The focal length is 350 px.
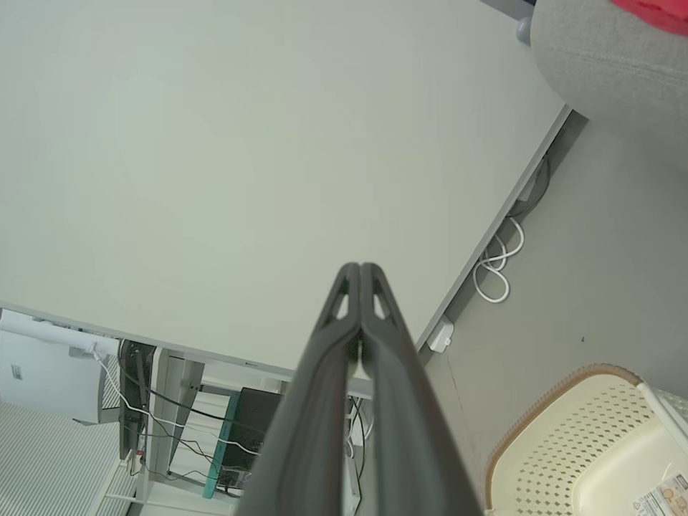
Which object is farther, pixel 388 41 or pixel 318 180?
pixel 318 180

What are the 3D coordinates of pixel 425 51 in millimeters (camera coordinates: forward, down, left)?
(591, -359, -140)

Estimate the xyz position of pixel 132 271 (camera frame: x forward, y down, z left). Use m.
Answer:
(0.823, 0.032, 0.485)

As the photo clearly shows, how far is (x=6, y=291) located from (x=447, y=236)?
105.0cm

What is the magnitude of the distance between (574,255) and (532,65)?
355 millimetres

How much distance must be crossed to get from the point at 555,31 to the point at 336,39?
38.5 centimetres

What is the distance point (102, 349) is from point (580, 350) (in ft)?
3.827

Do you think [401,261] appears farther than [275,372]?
No

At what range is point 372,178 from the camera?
712 millimetres

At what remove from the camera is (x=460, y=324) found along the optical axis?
928 millimetres

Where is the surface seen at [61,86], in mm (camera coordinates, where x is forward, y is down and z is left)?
(609, -298, 490)

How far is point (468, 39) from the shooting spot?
0.581 meters

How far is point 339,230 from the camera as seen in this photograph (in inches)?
30.51

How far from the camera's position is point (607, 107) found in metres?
0.272

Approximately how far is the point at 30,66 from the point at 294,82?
17.61 inches

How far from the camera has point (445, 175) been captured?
0.711m

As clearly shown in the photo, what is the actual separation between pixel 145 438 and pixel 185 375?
259mm

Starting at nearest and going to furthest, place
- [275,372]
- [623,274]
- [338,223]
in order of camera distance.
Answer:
[623,274]
[338,223]
[275,372]

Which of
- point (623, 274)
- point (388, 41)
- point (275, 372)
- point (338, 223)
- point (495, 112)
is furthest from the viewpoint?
point (275, 372)

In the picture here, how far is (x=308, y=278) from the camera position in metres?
0.842

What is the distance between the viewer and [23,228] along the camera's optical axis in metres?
0.756

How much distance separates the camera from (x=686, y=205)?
45.0cm

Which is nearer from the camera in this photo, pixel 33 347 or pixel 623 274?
pixel 623 274
